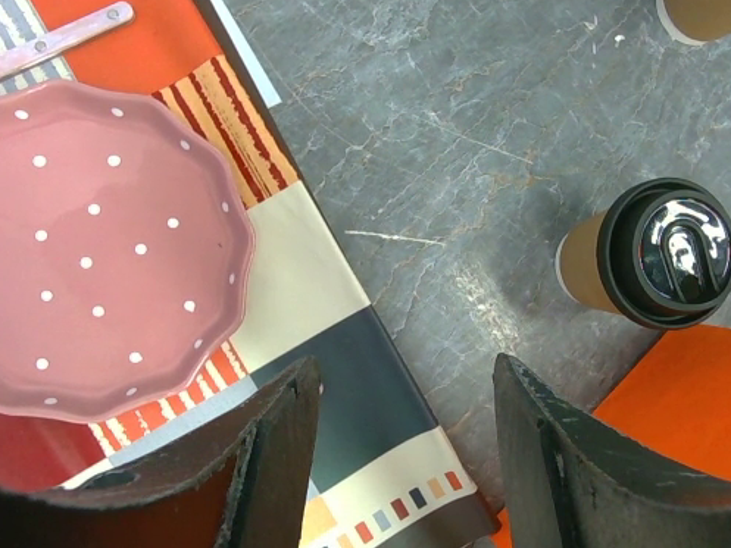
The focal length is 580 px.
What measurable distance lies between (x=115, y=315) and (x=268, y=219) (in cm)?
10.8

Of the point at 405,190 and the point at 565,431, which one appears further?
the point at 405,190

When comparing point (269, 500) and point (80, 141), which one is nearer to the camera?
point (269, 500)

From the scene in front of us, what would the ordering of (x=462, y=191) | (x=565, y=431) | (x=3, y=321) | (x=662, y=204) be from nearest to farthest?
(x=565, y=431)
(x=662, y=204)
(x=3, y=321)
(x=462, y=191)

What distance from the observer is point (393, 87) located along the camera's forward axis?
1.312ft

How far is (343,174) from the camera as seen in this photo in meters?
0.392

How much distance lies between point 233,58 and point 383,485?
11.71 inches

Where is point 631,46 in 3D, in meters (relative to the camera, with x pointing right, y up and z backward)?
(0.202, 0.173, -0.426)

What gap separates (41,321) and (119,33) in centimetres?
18.3

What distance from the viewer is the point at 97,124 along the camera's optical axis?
36.1cm

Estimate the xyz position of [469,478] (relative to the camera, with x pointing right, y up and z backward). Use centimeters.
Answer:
(7.1, -13.9, -38.1)

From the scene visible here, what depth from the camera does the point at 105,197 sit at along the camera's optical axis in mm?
361

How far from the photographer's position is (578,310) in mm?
408

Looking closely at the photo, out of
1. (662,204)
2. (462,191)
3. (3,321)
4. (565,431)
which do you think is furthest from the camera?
(462,191)

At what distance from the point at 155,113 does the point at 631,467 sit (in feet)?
1.144

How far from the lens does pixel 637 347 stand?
0.413 meters

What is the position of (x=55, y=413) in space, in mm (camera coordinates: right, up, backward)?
(-177, -80, -339)

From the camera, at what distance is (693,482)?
0.222ft

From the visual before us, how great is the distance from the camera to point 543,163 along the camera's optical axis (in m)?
0.411

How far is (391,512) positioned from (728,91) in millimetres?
410

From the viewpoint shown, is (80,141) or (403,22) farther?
(403,22)

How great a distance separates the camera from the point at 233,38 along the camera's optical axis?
15.22 inches

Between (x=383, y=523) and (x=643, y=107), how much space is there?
0.357 meters
